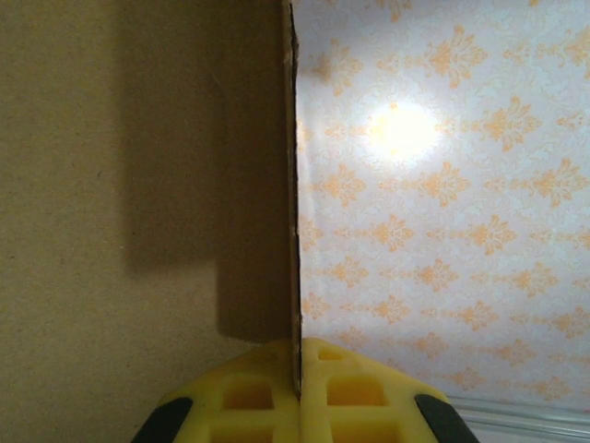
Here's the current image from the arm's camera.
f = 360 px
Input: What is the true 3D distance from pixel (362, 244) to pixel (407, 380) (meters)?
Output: 0.444 m
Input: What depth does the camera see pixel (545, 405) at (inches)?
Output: 23.4 in
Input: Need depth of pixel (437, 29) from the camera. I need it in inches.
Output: 14.0 in
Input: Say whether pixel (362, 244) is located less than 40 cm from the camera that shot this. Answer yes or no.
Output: No
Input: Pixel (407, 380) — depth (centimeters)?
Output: 6.8 cm
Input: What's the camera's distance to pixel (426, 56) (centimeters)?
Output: 37.1 cm
